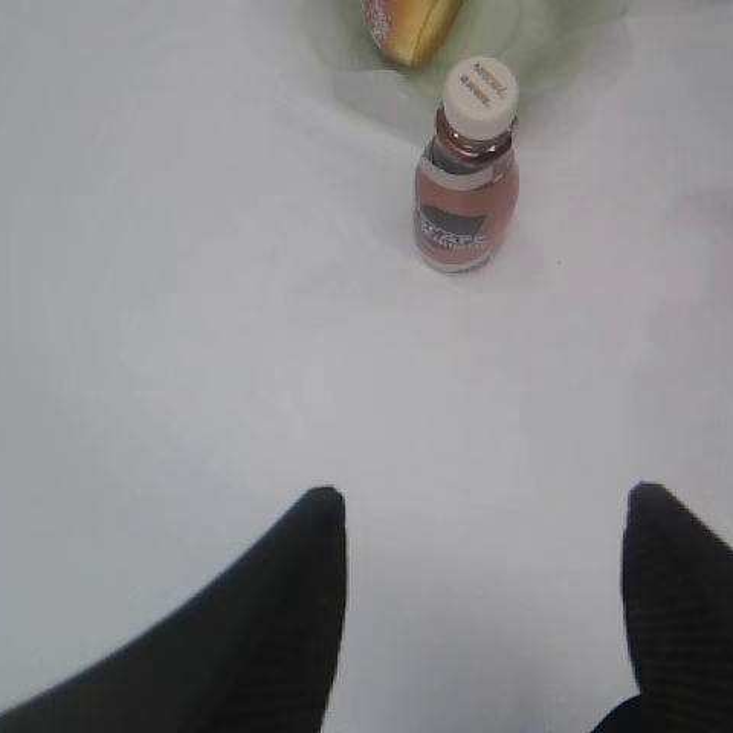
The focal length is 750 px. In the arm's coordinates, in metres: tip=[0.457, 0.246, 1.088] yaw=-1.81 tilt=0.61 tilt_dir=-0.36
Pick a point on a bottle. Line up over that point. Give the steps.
Bottle: pixel (468, 164)
Going straight down, the gripper lands at: (428, 528)
Gap right in the image ~ 0.012 m
Gap up in the image ~ 0.167 m
Image right, in the arm's axes = (cos(yaw), sin(yaw)) = (cos(-1.81), sin(-1.81)) = (-0.237, -0.972)
Image up, in the arm's axes = (-sin(yaw), cos(yaw)) = (0.972, -0.237)
Move = gap right * image right + gap up * image up = 0.012 * (-0.237, -0.972) + 0.167 * (0.972, -0.237) = (0.159, -0.051) m
Goal = tip + move = (0.457, 0.246) + (0.159, -0.051) = (0.616, 0.195) m
Distance to move = sqrt(0.159**2 + (-0.051)**2) = 0.167 m
Lined up before moving (within 0.02 m)? 0.167 >= 0.02, so no
